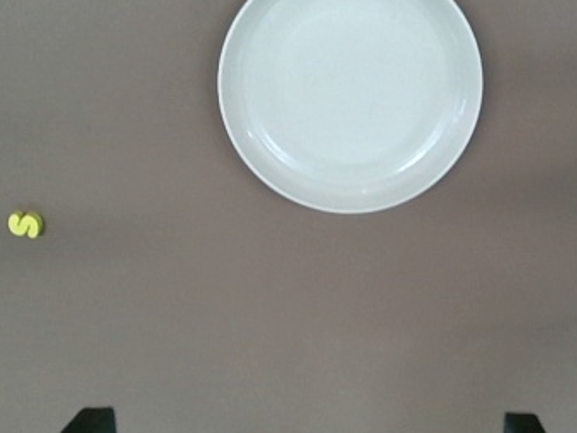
Check: pixel (440, 345) nearer than 100 centimetres to camera? Answer: yep
What's the distance from my viewpoint to the beige plate located at (348, 82)? A rough figure will do. Answer: 50 centimetres
I want the one farther from the camera, pixel (435, 104) or pixel (265, 421). Answer: pixel (265, 421)
